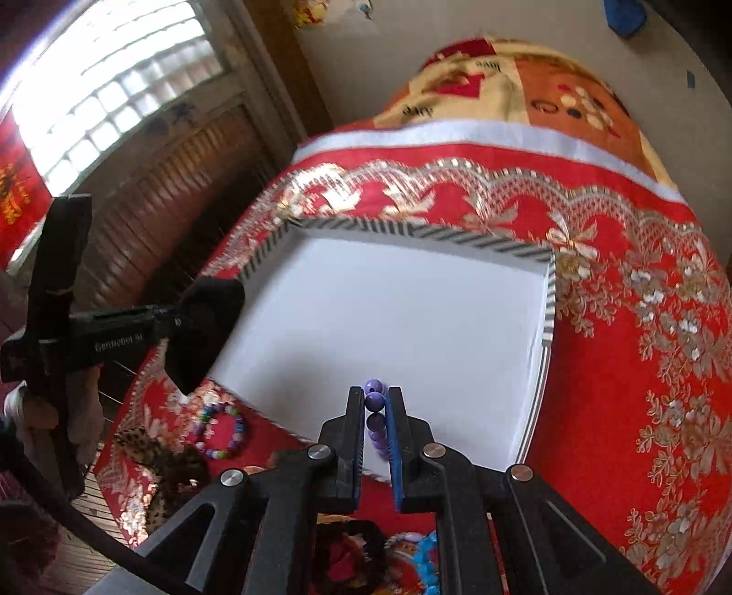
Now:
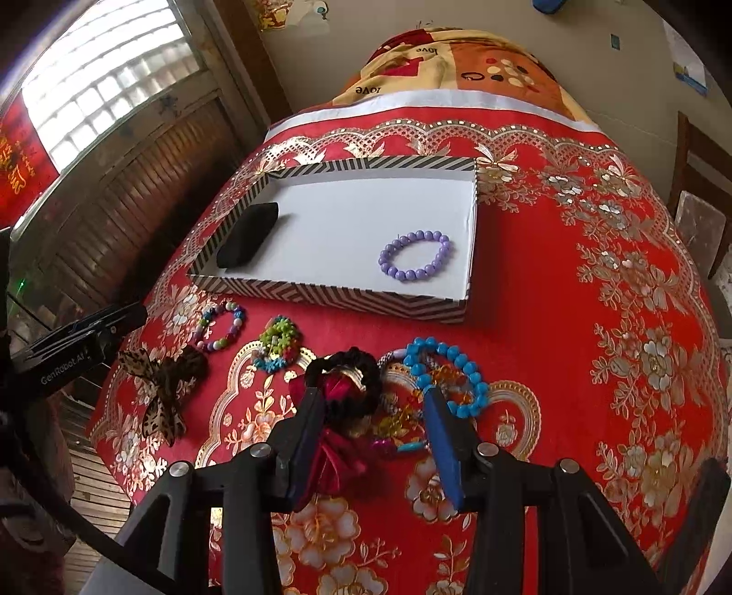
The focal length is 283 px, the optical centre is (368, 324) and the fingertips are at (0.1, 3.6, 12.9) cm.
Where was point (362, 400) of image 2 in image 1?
[362, 586]
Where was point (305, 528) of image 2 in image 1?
out of view
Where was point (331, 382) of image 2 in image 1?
[335, 551]
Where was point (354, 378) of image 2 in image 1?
[360, 544]
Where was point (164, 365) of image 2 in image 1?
[165, 462]
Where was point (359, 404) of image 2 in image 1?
[360, 585]
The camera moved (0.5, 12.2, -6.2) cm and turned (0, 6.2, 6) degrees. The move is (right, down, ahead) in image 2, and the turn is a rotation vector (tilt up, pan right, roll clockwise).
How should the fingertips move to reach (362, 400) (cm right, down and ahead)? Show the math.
Same point in image 1: (362, 586)
Lens distortion: too large to triangulate
Estimated depth ≈ 18.8 cm
Right of the camera ≈ -0.4 cm
Down from the camera ≈ 5.2 cm
From the fingertips = (right, down, depth) - fingertips = (-0.4, 5.2, 18.8) - (0.1, 3.6, 12.9) = (-0.5, 1.6, 5.9) cm
Between the fingers? no
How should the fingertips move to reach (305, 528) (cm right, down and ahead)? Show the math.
Same point in image 1: out of view, so can't triangulate
Estimated depth ≈ 16.9 cm
Right of the camera ≈ -4.7 cm
Down from the camera ≈ 15.4 cm
From the fingertips = (right, down, depth) - fingertips = (-4.7, 15.4, 16.9) - (0.1, 3.6, 12.9) = (-4.8, 11.8, 4.0) cm
Between the fingers? no
